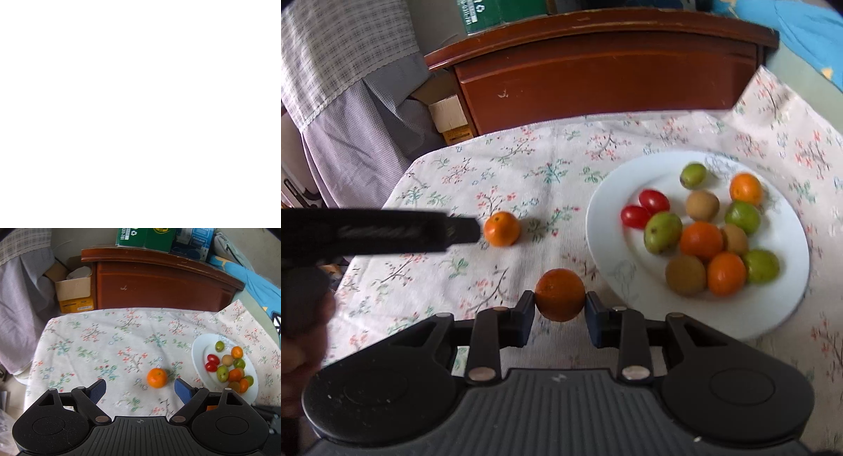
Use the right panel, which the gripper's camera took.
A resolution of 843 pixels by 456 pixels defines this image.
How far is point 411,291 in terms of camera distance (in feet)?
0.715

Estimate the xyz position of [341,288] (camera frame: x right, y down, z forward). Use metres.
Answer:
(-0.266, 0.065, 0.235)

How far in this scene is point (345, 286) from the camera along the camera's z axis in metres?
0.236

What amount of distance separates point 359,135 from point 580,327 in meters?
0.565

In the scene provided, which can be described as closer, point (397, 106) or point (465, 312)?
point (465, 312)

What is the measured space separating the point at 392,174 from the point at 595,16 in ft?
1.640

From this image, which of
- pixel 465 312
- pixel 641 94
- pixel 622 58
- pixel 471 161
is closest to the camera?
pixel 465 312

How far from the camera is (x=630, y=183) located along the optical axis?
0.240m

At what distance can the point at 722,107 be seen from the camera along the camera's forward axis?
0.964ft

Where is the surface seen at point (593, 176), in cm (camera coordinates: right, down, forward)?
(3.8, -6.3, 27.4)

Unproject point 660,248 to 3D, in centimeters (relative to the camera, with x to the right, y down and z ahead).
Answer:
(7.3, 0.9, 17.6)

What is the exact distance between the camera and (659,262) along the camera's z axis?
183mm

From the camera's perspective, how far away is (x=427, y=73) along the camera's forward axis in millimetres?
500

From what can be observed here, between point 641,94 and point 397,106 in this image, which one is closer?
point 641,94

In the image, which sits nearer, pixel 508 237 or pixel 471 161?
pixel 508 237

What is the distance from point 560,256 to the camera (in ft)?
0.702

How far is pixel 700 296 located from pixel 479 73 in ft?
1.193

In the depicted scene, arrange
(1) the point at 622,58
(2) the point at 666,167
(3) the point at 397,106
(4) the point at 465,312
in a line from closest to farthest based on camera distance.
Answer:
1. (4) the point at 465,312
2. (2) the point at 666,167
3. (1) the point at 622,58
4. (3) the point at 397,106

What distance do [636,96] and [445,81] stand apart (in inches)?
20.94

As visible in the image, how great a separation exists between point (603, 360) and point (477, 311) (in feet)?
0.341

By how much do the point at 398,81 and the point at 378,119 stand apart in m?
0.101

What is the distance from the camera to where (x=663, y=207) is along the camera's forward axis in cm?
20.2

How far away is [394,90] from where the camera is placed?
1.323ft
